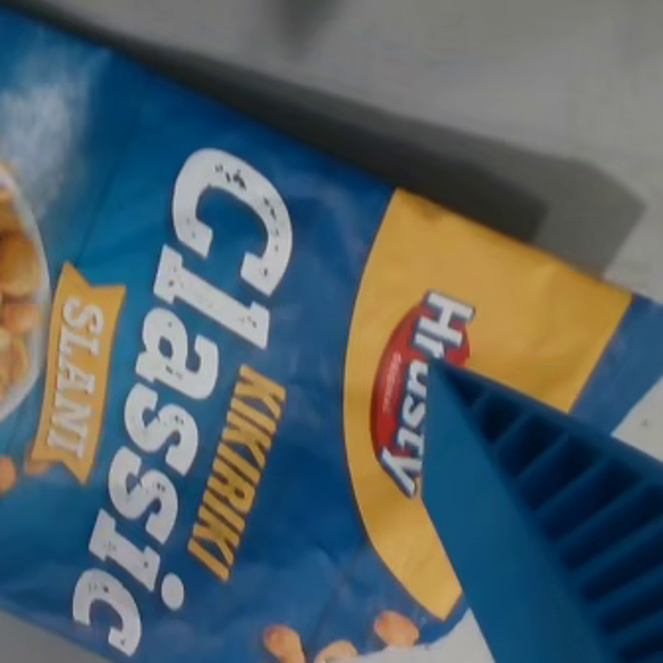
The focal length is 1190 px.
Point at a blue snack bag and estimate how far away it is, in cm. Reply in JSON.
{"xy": [186, 316], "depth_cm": 27.1}
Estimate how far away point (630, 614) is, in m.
0.107
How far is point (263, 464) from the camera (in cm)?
28.2
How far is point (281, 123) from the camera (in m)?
0.273
